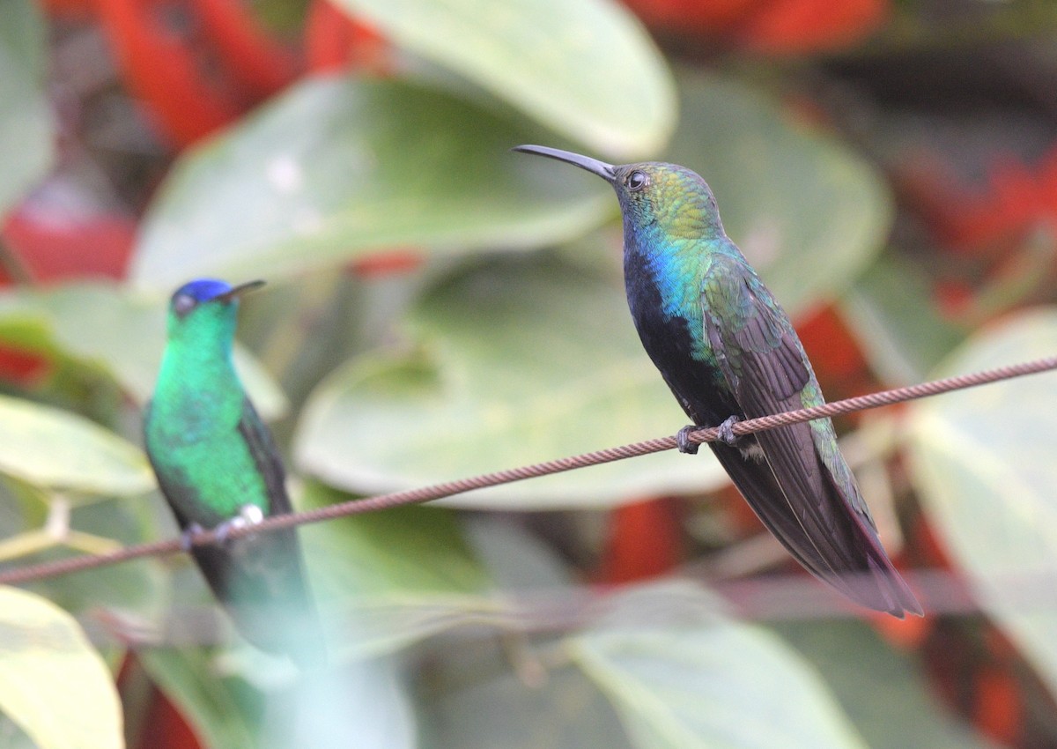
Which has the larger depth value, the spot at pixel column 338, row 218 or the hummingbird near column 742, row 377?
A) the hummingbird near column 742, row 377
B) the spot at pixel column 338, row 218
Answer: B) the spot at pixel column 338, row 218
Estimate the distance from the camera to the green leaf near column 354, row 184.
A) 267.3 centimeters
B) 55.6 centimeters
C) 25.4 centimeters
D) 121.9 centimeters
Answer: B) 55.6 centimeters
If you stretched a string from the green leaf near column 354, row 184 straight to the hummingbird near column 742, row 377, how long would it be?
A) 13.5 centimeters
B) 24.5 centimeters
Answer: B) 24.5 centimeters
